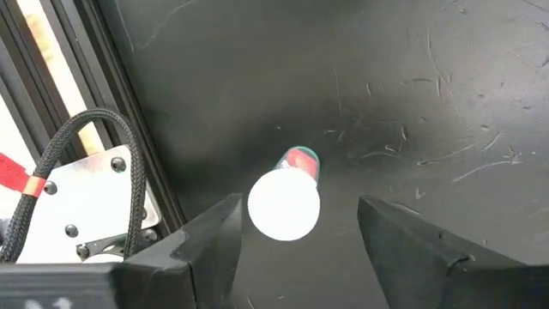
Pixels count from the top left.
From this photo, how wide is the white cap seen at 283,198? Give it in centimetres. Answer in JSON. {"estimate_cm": 2.8}
